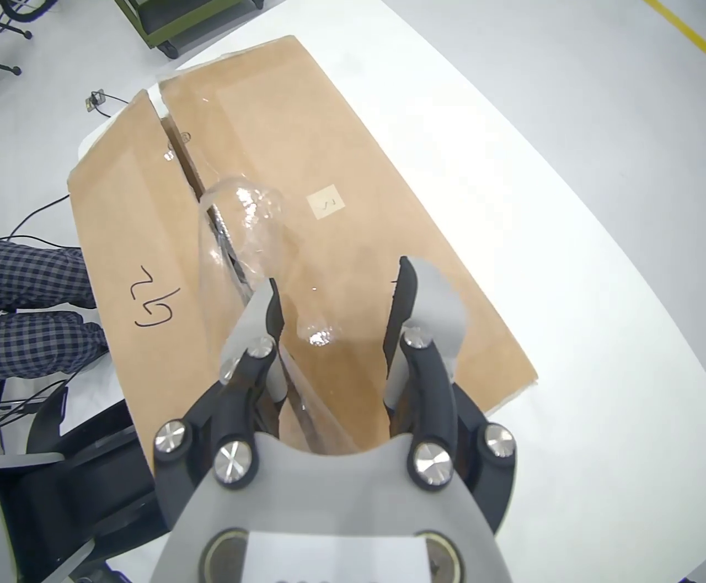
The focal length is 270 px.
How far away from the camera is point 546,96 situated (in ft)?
3.322

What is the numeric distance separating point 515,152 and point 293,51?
294 mm

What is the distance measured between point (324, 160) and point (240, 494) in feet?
0.588

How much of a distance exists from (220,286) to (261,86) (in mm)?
161

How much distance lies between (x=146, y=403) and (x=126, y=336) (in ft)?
0.165

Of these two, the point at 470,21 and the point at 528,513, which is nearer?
the point at 528,513

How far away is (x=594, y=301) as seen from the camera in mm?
279

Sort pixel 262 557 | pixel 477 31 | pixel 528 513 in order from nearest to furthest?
pixel 262 557, pixel 528 513, pixel 477 31

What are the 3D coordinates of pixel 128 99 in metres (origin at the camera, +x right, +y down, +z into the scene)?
(-1.046, -0.897, 1.222)

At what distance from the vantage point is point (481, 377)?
0.141 metres

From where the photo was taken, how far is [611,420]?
253 millimetres

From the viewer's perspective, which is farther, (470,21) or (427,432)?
(470,21)

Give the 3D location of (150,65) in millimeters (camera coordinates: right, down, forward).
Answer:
(-972, -1098, 1255)

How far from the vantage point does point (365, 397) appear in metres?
0.147

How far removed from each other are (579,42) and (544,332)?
5.453 ft

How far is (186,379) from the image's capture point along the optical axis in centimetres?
16.9

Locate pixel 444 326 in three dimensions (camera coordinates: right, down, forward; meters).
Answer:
(0.035, 0.016, 0.089)

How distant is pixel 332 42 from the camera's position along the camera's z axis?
40.4cm

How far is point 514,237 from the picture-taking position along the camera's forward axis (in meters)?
0.307

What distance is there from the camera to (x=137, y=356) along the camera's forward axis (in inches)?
7.03

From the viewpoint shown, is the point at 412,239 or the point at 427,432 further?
the point at 412,239

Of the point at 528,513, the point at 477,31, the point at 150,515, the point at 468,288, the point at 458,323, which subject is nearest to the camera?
the point at 458,323

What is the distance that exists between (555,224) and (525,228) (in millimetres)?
37
